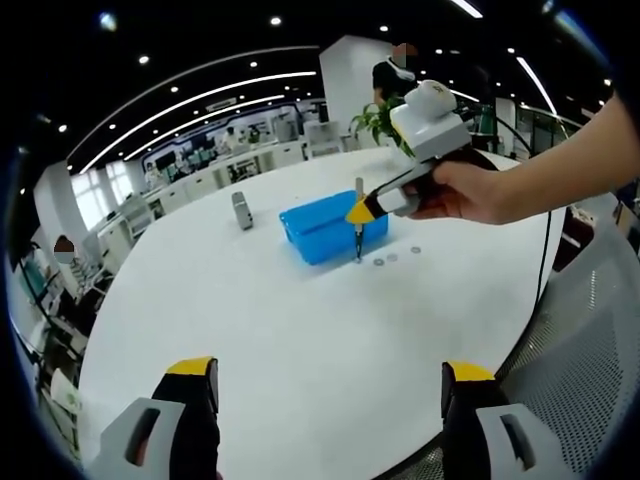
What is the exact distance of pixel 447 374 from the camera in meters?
0.081

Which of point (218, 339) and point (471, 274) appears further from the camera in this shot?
point (471, 274)

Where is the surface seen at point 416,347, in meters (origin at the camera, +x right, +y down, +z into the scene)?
(0.087, 0.091, 0.192)

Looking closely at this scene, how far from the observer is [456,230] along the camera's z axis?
349 mm

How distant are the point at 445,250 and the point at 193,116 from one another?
6.344 m

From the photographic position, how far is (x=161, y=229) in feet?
2.136

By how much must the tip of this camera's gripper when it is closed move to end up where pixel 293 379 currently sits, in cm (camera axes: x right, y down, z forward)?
(-4.2, 6.1, 6.8)

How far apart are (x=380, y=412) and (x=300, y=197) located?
551 mm

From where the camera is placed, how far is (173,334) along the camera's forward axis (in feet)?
0.781

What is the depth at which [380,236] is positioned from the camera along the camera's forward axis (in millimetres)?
363

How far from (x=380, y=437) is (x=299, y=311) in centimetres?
17.4

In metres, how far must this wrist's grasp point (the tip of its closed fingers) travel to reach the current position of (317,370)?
0.092

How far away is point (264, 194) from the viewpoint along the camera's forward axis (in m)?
0.670

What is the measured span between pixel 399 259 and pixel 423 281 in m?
0.057

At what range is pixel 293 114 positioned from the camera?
15.083ft

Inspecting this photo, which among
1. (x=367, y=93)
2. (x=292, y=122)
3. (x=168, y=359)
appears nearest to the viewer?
(x=168, y=359)

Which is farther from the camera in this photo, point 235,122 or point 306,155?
point 235,122

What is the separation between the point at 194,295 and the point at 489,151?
6.941ft

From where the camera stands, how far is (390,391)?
0.527ft

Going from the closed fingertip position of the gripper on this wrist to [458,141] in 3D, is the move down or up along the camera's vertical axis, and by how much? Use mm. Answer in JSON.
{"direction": "up", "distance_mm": 170}

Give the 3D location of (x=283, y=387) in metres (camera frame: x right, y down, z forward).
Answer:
(-0.048, 0.126, 0.177)

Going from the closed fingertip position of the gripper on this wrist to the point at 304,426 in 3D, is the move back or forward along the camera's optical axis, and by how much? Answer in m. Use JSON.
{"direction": "forward", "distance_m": 0.028}

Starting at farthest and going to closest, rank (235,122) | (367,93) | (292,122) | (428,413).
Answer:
(235,122) > (292,122) > (367,93) > (428,413)

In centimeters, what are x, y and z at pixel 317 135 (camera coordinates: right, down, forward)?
(-19.4, -166.3, 247.8)

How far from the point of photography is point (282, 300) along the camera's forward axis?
0.273m

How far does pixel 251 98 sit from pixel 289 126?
2.792m

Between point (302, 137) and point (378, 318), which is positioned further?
point (302, 137)
